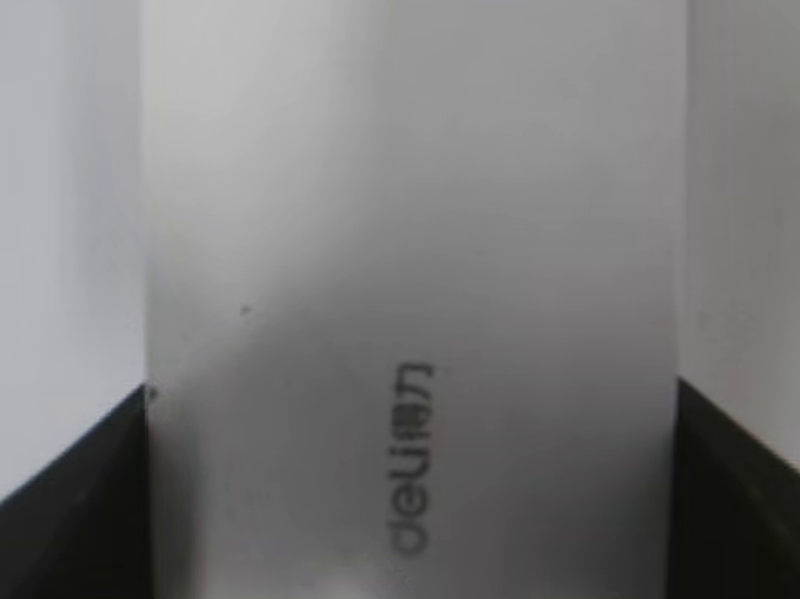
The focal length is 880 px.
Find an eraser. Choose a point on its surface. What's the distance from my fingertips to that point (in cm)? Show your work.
Where the fingertips would meet: at (407, 433), depth ~ 12.1 cm
Eraser: at (412, 211), depth ~ 9.5 cm
Forward = object depth - fingertip depth = 9.5 - 12.1 = -2.6 cm
Right of the fingertips ~ 0.1 cm
Down from the fingertips ~ -3.0 cm
Distance = sqrt(forward**2 + right**2 + down**2) = sqrt((-2.6)**2 + 0.1**2 + (-3.0)**2) = 4.0 cm
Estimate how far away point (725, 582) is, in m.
0.09
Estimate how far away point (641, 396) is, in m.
0.10
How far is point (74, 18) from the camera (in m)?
0.16
